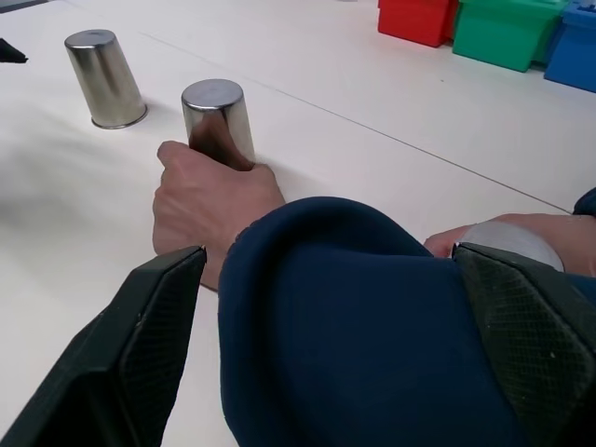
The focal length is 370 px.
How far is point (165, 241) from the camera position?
230 mm

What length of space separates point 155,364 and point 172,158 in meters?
0.194

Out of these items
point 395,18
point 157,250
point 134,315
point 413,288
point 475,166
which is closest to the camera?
point 134,315

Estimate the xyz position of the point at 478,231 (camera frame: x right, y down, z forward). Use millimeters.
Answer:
(88, 4, 175)

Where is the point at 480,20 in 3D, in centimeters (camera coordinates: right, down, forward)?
(23.0, -25.0, 44.9)

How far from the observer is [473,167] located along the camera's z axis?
33.9cm

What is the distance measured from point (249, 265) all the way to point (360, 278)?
0.113ft

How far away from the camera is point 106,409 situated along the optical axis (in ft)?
0.186

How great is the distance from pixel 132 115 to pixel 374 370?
14.35 inches

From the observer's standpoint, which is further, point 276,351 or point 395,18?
point 395,18

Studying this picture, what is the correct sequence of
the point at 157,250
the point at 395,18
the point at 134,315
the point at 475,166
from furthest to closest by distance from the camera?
the point at 395,18
the point at 475,166
the point at 157,250
the point at 134,315

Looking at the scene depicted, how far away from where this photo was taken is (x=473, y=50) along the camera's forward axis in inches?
18.90

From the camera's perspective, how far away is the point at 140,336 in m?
0.063

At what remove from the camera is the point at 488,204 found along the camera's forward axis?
12.05 inches

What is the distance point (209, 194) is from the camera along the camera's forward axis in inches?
8.71

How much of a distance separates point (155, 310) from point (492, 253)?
78 mm

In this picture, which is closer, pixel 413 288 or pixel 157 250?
pixel 413 288

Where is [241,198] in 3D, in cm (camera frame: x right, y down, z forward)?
(-3.0, -1.4, 21.7)

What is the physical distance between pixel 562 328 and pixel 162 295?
73 mm

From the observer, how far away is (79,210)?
0.952 ft

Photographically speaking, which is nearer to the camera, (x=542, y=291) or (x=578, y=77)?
(x=542, y=291)

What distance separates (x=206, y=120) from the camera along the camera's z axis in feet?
0.830

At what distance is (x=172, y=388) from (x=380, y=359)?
0.054 m
